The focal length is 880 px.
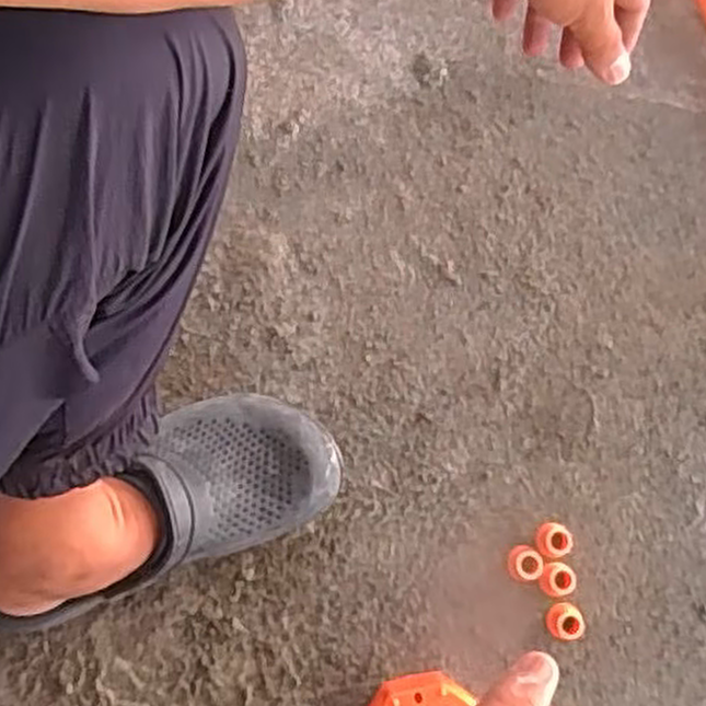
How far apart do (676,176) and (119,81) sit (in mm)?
631

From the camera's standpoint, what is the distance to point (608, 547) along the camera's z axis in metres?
0.719

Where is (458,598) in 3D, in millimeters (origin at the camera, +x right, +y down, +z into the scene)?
(84, 195, 710)

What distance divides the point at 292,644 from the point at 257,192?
1.249ft

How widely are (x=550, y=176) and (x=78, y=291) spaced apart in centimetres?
56.0

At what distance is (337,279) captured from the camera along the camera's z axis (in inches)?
30.00

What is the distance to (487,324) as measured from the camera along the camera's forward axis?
2.475 ft

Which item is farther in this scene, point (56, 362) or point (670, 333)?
point (670, 333)

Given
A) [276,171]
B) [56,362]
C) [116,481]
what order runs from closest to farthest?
[56,362]
[116,481]
[276,171]

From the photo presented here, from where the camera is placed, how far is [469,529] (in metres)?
0.723

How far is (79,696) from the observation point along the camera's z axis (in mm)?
690

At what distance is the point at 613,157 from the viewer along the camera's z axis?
0.793 m

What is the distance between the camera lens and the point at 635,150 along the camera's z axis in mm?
794

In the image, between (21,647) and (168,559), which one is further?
(21,647)

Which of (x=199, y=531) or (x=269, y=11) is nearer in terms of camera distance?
(x=199, y=531)

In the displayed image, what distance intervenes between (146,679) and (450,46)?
0.607 meters

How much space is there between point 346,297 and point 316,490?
0.177m

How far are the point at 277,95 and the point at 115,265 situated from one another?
0.507 meters

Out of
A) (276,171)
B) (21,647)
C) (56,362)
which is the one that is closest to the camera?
(56,362)

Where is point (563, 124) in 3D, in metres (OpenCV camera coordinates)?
(0.193, -0.211, 0.799)

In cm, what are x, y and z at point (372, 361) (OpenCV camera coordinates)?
(1.7, 0.7, 74.6)

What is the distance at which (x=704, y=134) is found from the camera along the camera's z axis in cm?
79.8

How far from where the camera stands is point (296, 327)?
0.751m
